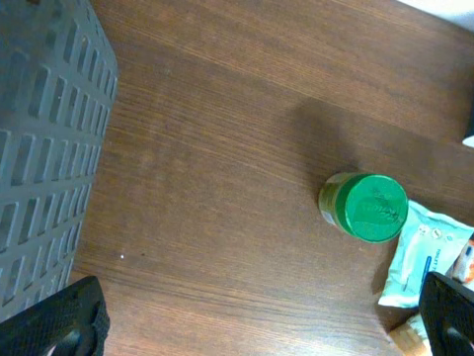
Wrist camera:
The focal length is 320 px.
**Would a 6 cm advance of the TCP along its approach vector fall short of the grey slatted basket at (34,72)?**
Yep.

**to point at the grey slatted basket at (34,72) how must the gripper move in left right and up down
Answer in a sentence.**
Lining up the fingers on the grey slatted basket at (34,72) means moving them 11.6 cm left and 5.0 cm up.

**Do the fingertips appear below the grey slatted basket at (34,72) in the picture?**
Yep.

